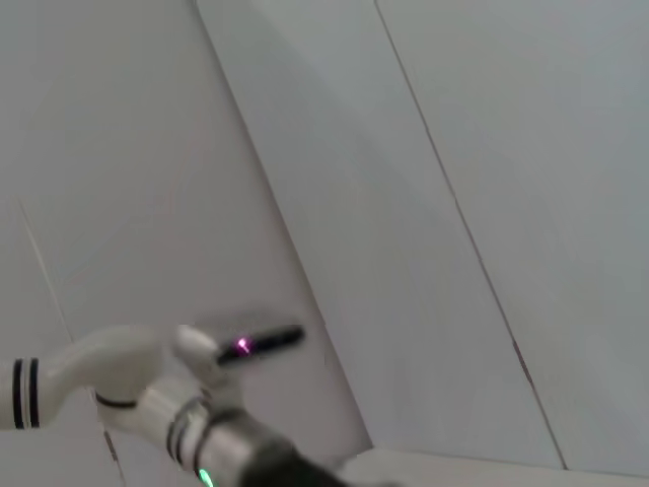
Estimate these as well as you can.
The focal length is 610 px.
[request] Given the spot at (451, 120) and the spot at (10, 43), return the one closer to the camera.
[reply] spot at (451, 120)
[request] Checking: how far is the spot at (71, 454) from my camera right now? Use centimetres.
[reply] 88.0
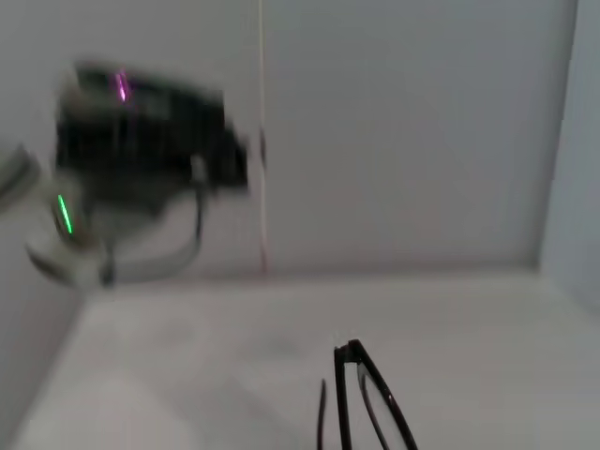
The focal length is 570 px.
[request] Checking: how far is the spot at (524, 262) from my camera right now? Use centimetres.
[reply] 87.7
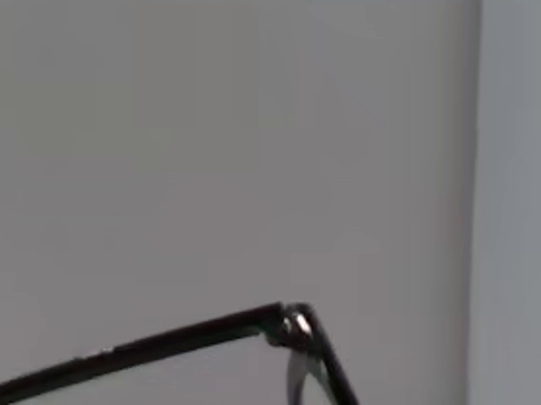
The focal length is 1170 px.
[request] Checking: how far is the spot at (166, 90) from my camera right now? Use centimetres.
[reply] 83.7
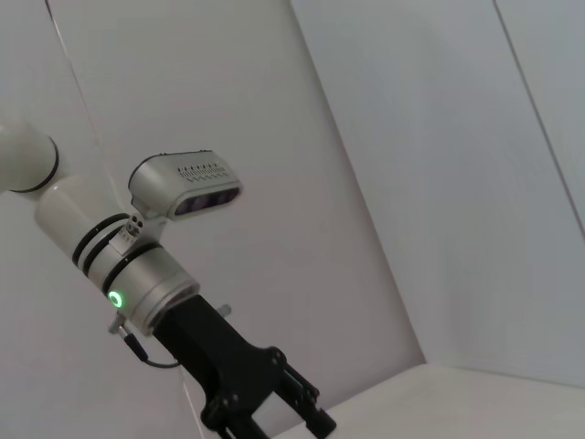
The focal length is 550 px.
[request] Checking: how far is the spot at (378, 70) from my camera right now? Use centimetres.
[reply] 81.3
